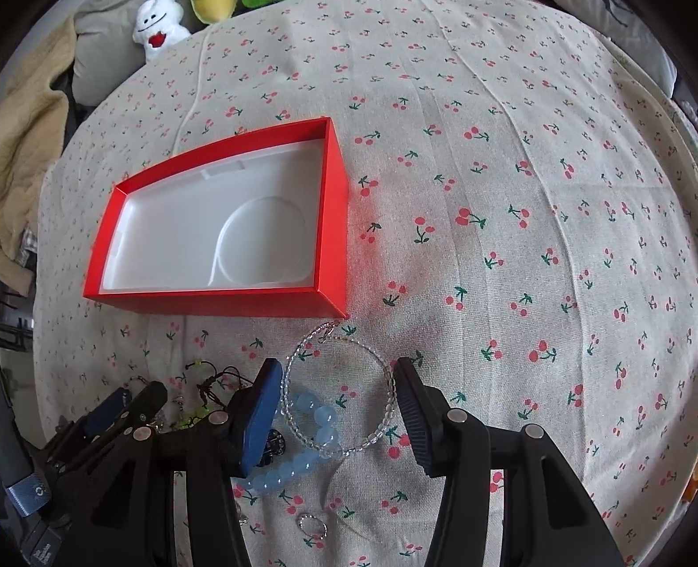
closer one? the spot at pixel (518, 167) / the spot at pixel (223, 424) I'd say the spot at pixel (223, 424).
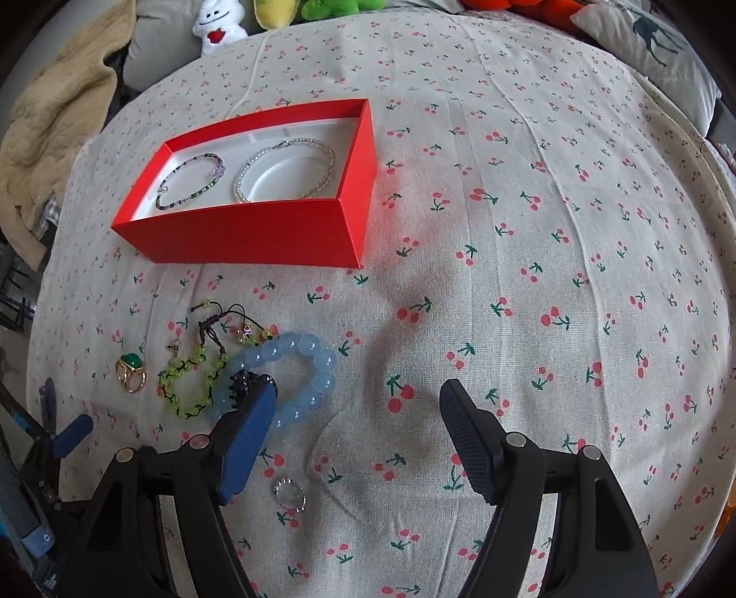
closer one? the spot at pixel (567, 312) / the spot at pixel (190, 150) I'd say the spot at pixel (567, 312).
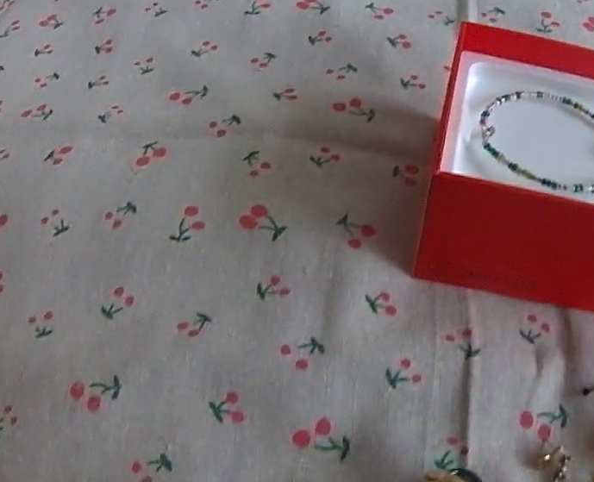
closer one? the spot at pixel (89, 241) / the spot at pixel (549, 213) I'd say the spot at pixel (549, 213).
